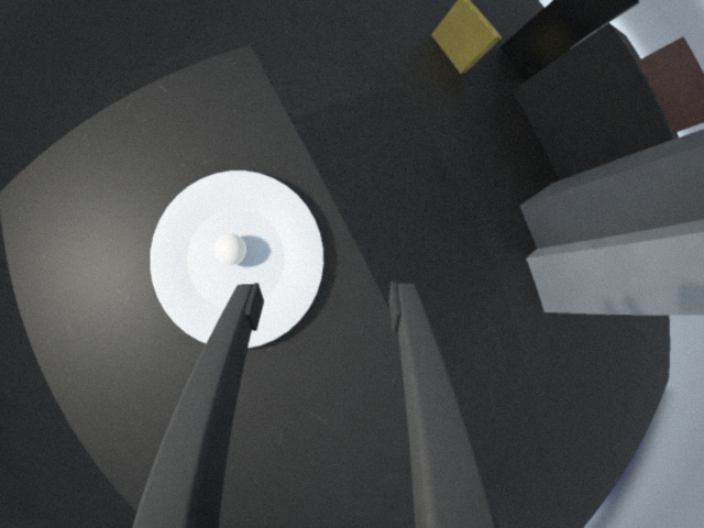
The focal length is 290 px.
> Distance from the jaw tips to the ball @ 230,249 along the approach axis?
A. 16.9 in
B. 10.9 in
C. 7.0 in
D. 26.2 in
C
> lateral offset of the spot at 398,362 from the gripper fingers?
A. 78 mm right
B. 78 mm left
A
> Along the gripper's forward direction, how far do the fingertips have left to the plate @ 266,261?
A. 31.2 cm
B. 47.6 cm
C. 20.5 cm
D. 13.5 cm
C
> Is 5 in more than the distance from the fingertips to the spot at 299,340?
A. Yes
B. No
B
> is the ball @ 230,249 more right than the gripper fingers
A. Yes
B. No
B
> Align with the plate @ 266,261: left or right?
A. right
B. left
B
